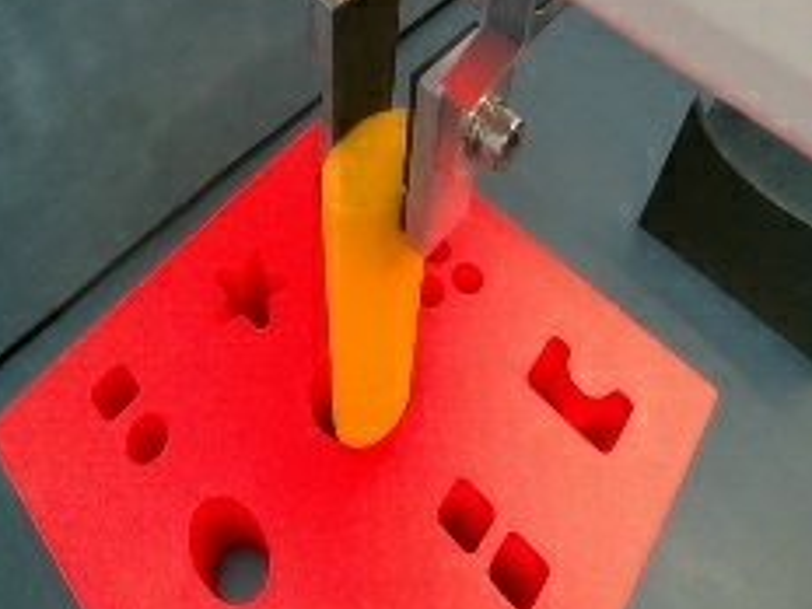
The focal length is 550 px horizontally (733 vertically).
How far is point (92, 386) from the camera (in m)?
0.245
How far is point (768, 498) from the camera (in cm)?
27.1
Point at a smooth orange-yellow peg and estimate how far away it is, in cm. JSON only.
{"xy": [376, 274], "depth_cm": 15.7}
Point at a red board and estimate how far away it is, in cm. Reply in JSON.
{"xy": [474, 568], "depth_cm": 20.8}
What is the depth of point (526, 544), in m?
0.213
